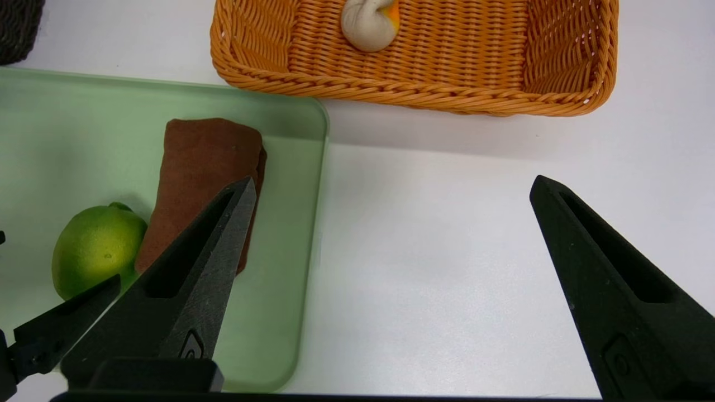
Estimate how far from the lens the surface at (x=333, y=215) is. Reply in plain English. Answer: Relative to the camera, the surface at (x=333, y=215) sits at a depth of 333 millimetres.
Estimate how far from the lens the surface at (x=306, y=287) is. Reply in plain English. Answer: Relative to the camera, the surface at (x=306, y=287) sits at a depth of 318 millimetres.
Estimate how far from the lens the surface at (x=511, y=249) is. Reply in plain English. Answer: Relative to the camera, the surface at (x=511, y=249) sits at a depth of 323 millimetres.
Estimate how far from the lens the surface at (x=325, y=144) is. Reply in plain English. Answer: Relative to the camera, the surface at (x=325, y=144) sits at a depth of 340 millimetres.
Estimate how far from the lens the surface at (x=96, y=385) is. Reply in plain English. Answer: Relative to the camera, the surface at (x=96, y=385) sits at a depth of 53 millimetres.
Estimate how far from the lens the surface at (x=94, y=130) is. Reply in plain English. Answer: Relative to the camera, the surface at (x=94, y=130) sits at a depth of 352 millimetres.
